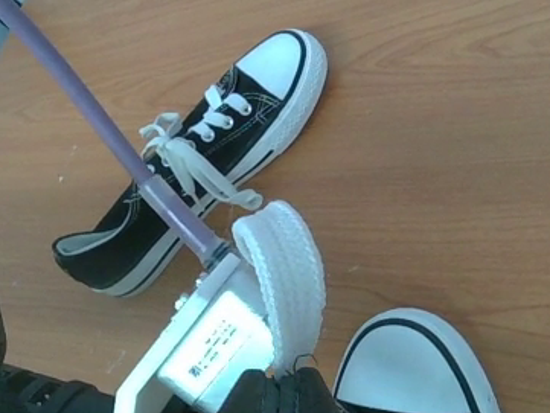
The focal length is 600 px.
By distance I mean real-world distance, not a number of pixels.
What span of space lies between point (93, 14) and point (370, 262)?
18.94 inches

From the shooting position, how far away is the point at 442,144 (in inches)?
15.44

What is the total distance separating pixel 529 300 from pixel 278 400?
28.0 centimetres

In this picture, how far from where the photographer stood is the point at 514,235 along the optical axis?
0.344 m

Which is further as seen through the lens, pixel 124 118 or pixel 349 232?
pixel 124 118

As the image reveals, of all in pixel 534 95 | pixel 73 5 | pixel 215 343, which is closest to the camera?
pixel 215 343

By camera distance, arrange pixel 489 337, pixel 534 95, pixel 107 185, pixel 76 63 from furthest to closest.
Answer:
pixel 76 63 > pixel 107 185 > pixel 534 95 > pixel 489 337

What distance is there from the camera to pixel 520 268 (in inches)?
13.18

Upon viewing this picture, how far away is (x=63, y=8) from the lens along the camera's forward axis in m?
0.727

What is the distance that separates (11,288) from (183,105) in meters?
0.228

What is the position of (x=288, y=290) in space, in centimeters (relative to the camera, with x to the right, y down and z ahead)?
(0.2, 1.4, 9.7)

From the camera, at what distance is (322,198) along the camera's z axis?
1.379 ft

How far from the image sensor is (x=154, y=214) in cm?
43.5

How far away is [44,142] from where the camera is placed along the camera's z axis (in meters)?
0.617

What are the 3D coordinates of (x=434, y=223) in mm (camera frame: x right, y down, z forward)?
(99, 10, 371)

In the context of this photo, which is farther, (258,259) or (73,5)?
(73,5)

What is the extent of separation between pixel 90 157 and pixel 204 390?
43.5 cm

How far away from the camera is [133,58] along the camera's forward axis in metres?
0.607

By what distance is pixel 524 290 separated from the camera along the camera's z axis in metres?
0.329

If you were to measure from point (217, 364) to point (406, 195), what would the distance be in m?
0.246

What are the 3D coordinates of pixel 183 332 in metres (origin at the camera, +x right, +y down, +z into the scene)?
(-0.026, 0.036, 0.172)

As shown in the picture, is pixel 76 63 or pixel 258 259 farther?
pixel 76 63

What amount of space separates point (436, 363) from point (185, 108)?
32.8 centimetres
